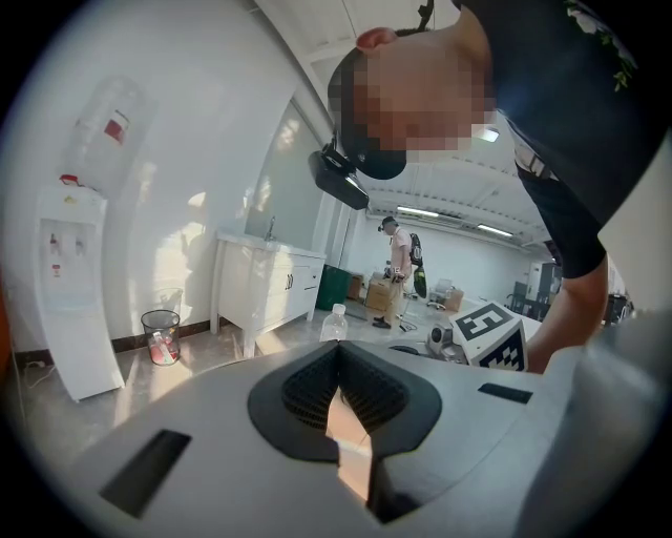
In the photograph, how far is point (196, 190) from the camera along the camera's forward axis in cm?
80.4

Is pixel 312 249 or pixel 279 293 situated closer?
pixel 279 293

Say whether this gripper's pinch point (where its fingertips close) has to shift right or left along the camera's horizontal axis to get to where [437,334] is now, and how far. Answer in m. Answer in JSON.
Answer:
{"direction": "right", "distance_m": 0.113}

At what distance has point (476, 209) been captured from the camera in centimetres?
341.4

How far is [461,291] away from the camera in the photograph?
411.4cm

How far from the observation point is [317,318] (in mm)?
2003

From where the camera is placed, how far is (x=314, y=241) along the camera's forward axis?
2.88 m

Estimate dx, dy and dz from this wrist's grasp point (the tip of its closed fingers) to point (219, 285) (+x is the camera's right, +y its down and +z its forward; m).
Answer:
(-0.910, 0.108, 0.956)

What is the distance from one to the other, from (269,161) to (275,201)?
1.522ft

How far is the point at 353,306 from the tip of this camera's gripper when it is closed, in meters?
2.85

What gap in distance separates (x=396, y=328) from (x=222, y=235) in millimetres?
2420

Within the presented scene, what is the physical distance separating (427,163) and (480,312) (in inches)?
130.26

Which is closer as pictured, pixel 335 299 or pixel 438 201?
pixel 335 299

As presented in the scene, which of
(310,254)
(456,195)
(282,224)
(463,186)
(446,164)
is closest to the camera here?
(310,254)

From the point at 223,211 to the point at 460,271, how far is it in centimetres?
598.7

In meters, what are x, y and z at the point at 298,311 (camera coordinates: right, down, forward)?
(-0.376, 0.473, 1.532)

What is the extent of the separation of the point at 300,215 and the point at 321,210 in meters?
0.66

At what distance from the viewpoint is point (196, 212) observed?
84.9 centimetres

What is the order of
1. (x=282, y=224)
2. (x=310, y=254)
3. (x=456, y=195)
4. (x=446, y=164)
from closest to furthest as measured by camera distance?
(x=310, y=254) → (x=282, y=224) → (x=446, y=164) → (x=456, y=195)

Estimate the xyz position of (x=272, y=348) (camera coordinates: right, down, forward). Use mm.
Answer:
(-529, 697, 1175)

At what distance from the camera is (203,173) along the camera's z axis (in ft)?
2.64

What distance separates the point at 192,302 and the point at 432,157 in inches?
152.86

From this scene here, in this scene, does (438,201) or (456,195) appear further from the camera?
(438,201)

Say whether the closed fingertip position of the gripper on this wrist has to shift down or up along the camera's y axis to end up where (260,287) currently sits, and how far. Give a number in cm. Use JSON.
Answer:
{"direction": "down", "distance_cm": 9.4}

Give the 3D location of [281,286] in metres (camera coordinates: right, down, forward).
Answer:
(-0.416, 0.167, 1.173)

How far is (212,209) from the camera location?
0.96m

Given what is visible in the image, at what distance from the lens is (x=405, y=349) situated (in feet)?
0.59
